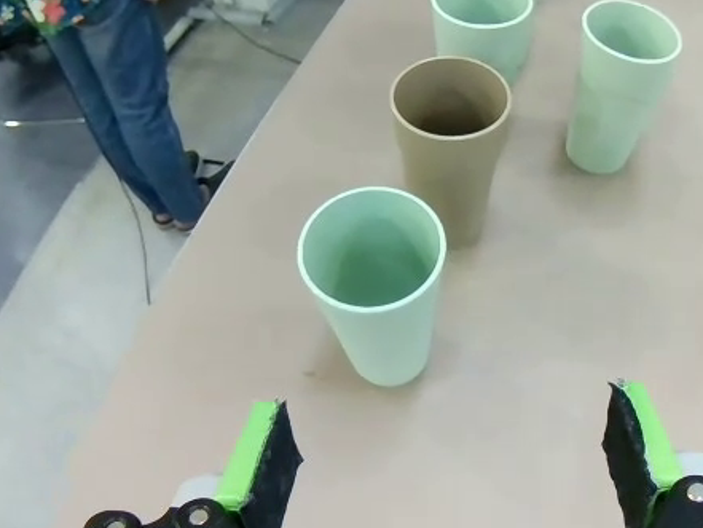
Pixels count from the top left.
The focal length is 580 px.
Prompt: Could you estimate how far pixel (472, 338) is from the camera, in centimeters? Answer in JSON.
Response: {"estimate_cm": 47.4}

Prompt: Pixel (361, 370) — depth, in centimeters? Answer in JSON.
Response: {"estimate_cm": 44.3}

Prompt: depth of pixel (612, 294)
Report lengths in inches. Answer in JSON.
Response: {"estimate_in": 18.8}

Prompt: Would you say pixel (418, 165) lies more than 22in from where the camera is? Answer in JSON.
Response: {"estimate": false}

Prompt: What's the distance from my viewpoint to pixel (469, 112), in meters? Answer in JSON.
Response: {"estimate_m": 0.459}

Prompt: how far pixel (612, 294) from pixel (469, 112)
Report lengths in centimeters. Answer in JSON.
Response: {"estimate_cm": 20.5}

